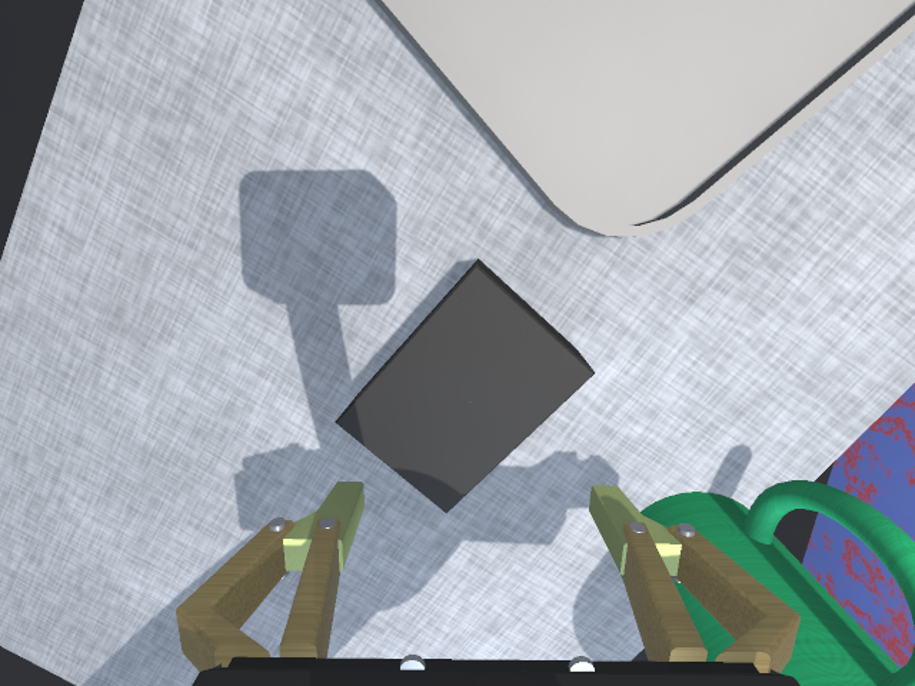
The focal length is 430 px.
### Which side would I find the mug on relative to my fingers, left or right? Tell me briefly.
Should be right.

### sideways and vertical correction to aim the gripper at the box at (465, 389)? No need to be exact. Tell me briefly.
Jog 0 centimetres left and 4 centimetres up.

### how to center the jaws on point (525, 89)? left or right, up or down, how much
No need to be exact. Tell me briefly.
You'd go 2 centimetres right and 15 centimetres up.

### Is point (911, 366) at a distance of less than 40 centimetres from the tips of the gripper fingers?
Yes

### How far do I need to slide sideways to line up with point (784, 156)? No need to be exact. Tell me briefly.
I'd say 12 centimetres right.

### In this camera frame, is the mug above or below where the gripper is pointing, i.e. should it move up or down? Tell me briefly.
Down, toward the mug.

